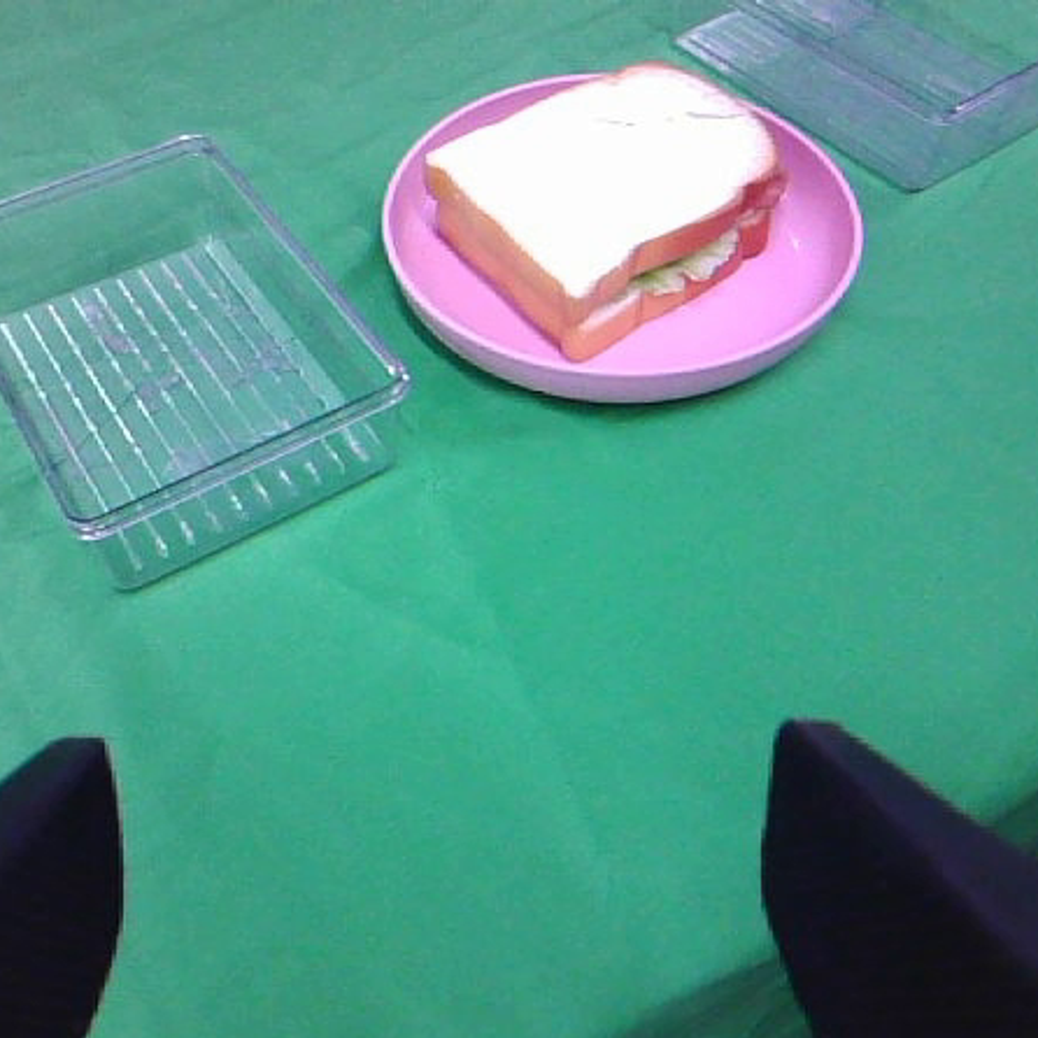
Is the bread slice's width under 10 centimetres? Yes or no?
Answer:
no
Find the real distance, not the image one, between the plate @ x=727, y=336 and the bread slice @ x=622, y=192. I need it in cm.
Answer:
approx. 7.7 centimetres
